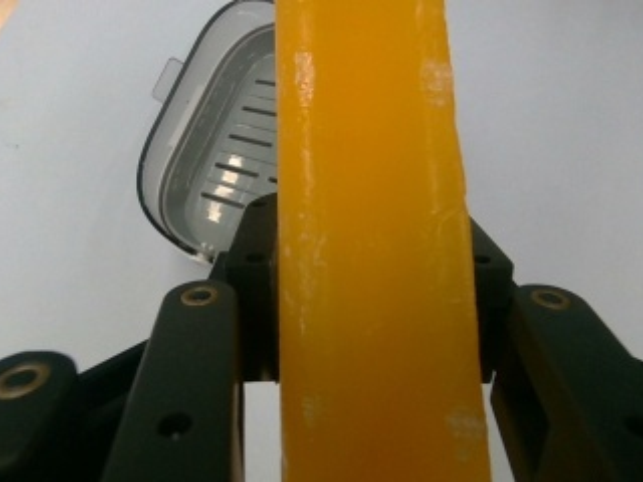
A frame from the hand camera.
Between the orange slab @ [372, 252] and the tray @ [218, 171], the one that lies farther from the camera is the tray.
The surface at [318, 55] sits 8 cm from the camera.
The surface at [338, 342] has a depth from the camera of 7 cm.
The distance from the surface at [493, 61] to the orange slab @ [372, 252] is 23 cm.
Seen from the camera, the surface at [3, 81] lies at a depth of 26 cm.
